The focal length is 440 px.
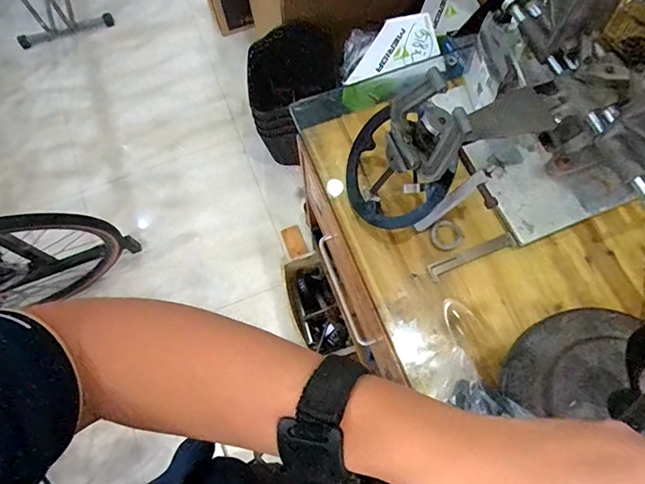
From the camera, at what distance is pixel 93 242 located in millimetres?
1182

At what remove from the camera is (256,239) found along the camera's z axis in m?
1.526

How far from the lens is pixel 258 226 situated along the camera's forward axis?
1534mm

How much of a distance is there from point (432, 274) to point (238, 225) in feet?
3.396

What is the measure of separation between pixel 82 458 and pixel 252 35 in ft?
5.394

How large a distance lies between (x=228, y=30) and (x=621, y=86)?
1720 millimetres

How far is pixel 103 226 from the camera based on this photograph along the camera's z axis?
1090 mm

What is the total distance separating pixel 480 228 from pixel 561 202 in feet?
0.410

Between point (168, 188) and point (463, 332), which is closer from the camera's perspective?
point (463, 332)

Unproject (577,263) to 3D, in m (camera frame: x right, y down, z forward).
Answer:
(0.369, 0.031, 0.634)

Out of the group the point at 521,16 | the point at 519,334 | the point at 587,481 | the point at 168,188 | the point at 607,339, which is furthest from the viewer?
the point at 168,188

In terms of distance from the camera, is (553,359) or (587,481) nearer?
(587,481)

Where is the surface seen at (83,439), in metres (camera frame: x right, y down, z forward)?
(-0.676, 0.558, 1.240)

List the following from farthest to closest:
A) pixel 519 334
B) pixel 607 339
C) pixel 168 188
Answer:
pixel 168 188 > pixel 519 334 > pixel 607 339

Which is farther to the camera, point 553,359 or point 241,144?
point 241,144

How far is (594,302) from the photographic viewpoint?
0.610m

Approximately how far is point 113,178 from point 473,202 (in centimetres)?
137.1

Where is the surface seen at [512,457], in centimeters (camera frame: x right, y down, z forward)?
(8.6, 9.8, 19.9)

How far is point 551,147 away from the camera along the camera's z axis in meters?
0.693

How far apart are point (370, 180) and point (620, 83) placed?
0.354 metres

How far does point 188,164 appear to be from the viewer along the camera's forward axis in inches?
63.23

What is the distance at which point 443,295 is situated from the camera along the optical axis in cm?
62.2

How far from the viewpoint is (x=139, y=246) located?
1503 mm
